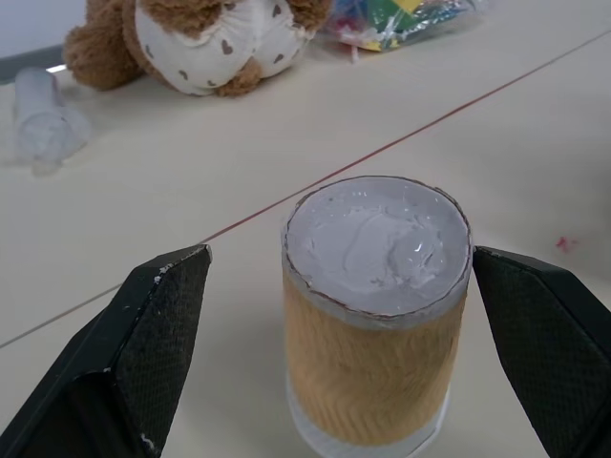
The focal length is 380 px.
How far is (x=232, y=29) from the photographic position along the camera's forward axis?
0.29m

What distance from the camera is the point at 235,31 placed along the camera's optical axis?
297mm

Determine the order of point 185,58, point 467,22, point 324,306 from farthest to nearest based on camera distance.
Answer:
point 467,22 > point 185,58 > point 324,306

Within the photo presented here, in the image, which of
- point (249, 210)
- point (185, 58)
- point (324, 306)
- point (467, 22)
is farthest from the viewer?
point (467, 22)

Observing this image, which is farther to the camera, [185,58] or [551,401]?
[185,58]

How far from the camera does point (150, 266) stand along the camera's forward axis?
0.08m

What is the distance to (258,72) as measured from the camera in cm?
32.8

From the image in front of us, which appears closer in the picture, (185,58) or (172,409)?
(172,409)

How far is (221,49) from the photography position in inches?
11.86

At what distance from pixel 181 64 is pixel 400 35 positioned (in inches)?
9.02

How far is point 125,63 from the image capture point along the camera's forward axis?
0.35 metres

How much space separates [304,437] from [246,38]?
292mm

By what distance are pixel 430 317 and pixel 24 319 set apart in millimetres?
198

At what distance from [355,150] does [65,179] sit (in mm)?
211

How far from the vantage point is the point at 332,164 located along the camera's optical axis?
26.0cm

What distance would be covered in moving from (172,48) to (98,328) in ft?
0.94

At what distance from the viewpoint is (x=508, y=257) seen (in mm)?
84

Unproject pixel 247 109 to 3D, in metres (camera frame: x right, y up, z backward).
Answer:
(-0.050, 0.105, -0.331)

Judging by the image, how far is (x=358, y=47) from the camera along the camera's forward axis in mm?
398

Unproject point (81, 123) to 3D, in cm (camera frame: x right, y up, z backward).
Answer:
(-18.6, 8.8, -31.3)

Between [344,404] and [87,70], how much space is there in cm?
37.3

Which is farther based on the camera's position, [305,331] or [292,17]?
[292,17]

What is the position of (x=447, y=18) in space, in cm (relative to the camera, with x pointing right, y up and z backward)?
(15.4, 23.0, -40.7)
